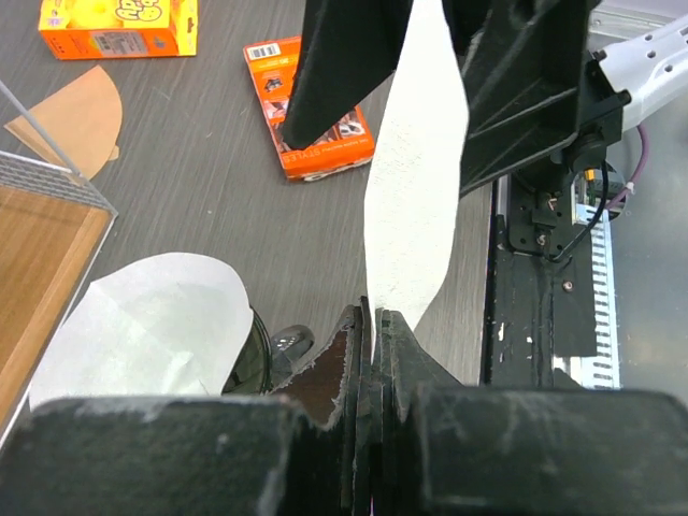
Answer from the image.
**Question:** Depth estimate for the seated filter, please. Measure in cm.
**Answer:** 27.1 centimeters

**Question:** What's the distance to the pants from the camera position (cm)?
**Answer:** Not in this picture

